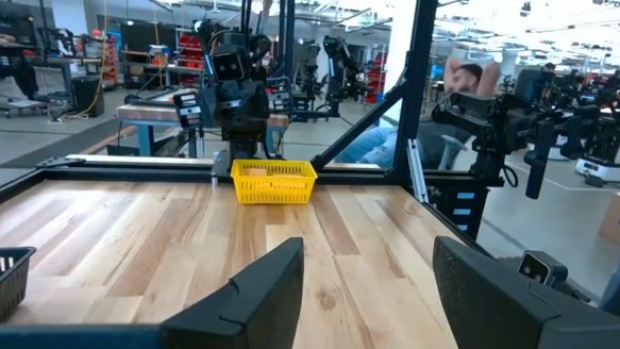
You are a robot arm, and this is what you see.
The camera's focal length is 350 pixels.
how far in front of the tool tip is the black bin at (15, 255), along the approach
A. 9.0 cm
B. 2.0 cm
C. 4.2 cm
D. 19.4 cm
D.
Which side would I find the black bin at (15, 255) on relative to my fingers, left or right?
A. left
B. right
A.
